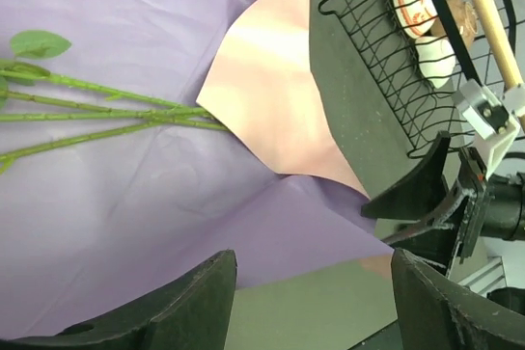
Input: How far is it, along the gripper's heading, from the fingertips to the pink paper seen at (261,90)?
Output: approx. 29.2 centimetres
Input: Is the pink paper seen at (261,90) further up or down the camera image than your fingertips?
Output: up
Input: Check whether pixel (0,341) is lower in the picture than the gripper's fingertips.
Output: yes
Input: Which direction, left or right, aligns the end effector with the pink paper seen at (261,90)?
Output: left
